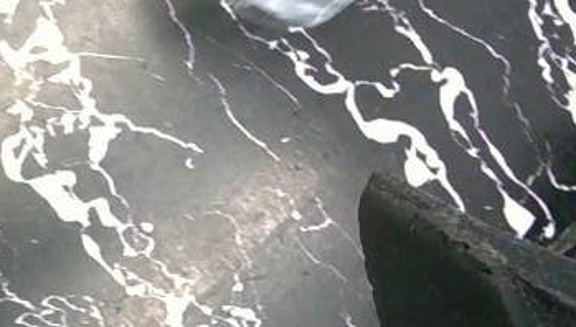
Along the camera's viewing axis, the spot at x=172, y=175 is 33.1 cm out.
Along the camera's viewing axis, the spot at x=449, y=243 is 11.3 cm out.
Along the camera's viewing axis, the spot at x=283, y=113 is 35.4 cm out.
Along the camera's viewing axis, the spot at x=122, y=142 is 32.3 cm out.
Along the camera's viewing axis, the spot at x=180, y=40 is 33.6 cm out.
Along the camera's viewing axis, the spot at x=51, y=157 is 31.0 cm out.
